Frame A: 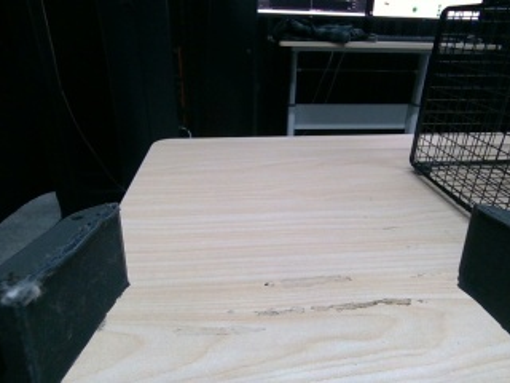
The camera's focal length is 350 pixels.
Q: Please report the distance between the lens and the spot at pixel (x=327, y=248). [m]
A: 0.261
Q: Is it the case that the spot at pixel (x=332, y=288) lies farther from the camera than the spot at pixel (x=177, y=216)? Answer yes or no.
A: No
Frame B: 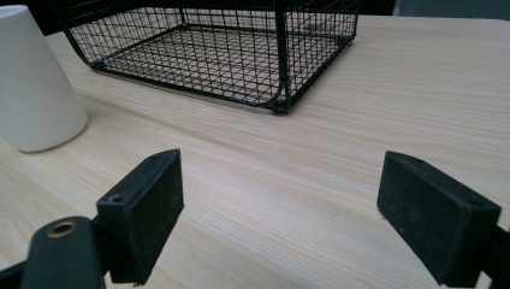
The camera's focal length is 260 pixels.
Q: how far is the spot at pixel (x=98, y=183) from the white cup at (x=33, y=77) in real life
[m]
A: 0.098
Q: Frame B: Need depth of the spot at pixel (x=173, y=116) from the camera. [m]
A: 0.255
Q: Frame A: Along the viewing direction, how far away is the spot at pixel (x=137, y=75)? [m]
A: 1.261
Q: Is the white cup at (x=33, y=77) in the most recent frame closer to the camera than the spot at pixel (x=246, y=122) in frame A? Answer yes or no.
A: Yes
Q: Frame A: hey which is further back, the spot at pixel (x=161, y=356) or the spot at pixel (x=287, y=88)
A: spot at pixel (x=287, y=88)
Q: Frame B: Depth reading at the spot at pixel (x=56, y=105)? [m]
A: 0.221
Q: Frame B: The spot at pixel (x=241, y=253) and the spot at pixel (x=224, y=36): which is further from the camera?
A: spot at pixel (x=224, y=36)
